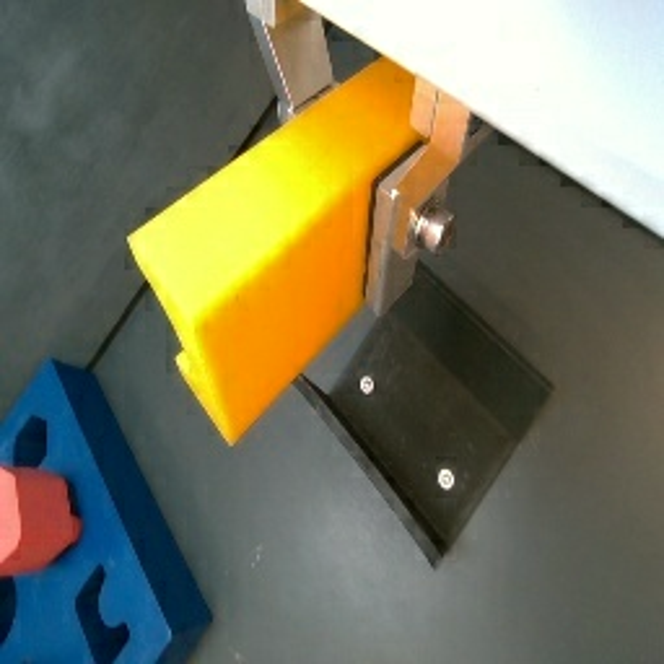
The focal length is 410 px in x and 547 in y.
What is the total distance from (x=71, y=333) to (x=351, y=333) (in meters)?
0.283

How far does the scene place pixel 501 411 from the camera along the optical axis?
27.2 centimetres

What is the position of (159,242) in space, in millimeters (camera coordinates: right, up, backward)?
(-43, 18, -106)

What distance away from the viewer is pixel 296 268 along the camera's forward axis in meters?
0.114

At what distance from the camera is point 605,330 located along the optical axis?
275 millimetres

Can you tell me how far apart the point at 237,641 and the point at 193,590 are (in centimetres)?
4.6

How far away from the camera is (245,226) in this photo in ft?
0.357

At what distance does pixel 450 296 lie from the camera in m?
0.277

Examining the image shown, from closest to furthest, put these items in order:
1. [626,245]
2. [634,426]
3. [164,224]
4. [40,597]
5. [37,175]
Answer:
[164,224] → [634,426] → [626,245] → [40,597] → [37,175]

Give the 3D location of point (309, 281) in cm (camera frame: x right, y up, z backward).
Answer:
(-0.4, 1.2, -12.3)

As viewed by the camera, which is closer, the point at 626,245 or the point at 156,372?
the point at 626,245

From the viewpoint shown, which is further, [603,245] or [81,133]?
[81,133]

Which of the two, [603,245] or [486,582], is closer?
[486,582]

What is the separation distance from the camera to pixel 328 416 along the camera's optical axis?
0.260 metres

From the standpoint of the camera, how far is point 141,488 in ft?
1.161

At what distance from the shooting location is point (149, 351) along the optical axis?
15.74 inches

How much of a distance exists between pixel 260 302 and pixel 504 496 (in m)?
0.230

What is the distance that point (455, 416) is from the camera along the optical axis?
0.941 feet

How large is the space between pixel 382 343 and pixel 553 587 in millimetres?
164

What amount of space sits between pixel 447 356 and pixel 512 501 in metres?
0.084

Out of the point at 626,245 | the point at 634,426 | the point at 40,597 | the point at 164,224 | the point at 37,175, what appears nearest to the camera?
the point at 164,224

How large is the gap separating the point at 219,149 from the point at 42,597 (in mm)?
328

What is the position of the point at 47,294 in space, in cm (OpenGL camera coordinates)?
(-26.7, 2.9, -38.8)
